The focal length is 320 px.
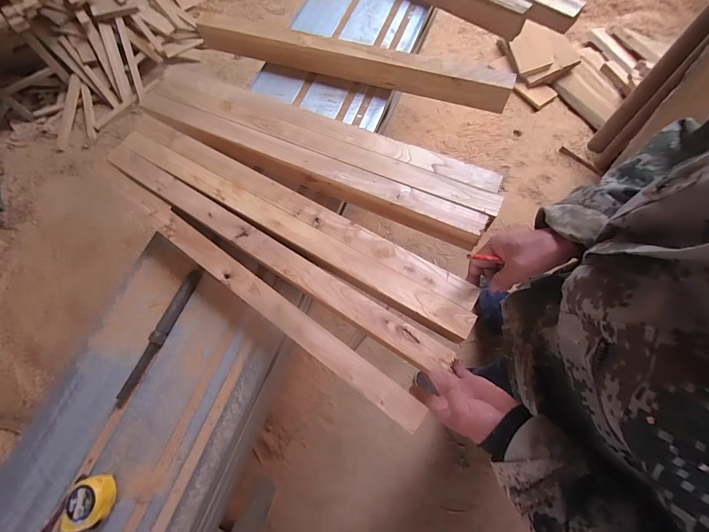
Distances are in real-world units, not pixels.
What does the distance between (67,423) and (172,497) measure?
0.212 m

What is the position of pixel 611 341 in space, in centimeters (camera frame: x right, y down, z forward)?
(20.1, 5.9, 25.3)

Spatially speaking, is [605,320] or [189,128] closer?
[605,320]

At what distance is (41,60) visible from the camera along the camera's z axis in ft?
5.355

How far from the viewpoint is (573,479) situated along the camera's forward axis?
1.062 ft

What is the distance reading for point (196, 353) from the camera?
20.73 inches

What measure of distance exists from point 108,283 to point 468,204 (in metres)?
1.672

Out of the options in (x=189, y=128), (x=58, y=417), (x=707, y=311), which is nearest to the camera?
(x=707, y=311)

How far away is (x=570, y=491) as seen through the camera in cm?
32.0

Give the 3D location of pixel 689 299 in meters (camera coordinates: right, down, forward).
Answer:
(0.228, 0.023, 0.220)

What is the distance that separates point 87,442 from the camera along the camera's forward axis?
0.489 m

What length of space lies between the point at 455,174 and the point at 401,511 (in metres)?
1.215

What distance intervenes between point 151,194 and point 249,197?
17.5 cm

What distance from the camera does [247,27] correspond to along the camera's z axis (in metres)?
2.107

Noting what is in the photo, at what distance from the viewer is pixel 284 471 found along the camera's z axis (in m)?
1.195

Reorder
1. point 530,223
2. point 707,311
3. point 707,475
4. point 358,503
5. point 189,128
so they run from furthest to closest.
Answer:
point 530,223 > point 358,503 > point 189,128 > point 707,311 > point 707,475

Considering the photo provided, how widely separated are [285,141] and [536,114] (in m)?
1.683

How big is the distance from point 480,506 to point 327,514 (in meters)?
0.548

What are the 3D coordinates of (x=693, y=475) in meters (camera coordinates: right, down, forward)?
(0.176, 0.109, 0.168)

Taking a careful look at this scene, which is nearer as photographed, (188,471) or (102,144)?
(188,471)

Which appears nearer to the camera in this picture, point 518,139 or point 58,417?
point 58,417

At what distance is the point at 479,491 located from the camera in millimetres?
1179

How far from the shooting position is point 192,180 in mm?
569
